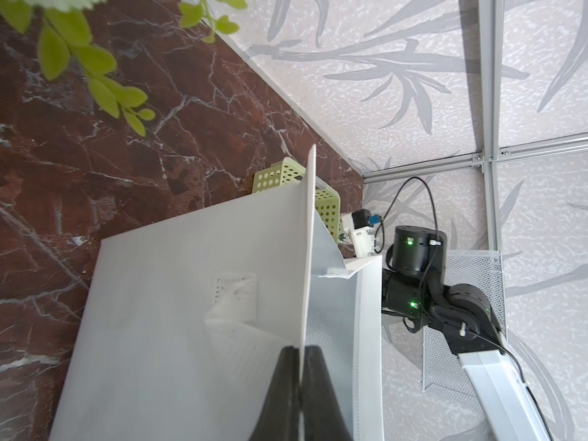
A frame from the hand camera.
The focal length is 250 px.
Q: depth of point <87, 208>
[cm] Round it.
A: That's 28 centimetres.
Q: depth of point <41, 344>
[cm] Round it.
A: That's 25 centimetres.
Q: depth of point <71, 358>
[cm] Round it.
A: That's 27 centimetres.
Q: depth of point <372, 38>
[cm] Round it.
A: That's 45 centimetres.
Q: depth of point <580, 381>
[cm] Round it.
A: That's 53 centimetres.
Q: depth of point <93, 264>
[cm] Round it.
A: That's 29 centimetres.
